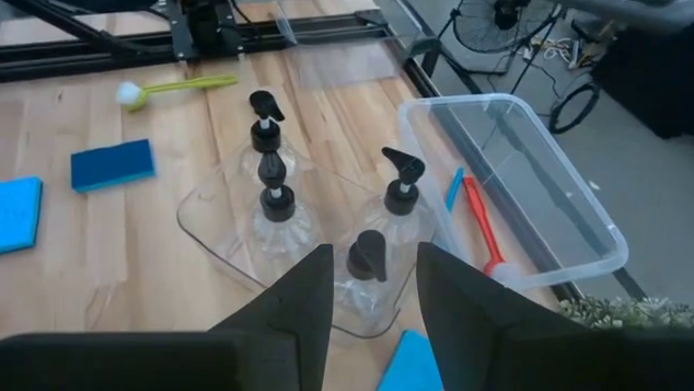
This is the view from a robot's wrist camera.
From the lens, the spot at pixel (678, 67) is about 1.85 meters away.
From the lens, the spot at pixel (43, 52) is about 0.61 meters away.
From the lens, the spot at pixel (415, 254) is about 0.39 meters away.
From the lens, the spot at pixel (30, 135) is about 0.53 meters away.
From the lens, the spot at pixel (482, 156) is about 0.57 meters away.
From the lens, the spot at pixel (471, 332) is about 0.07 meters away.
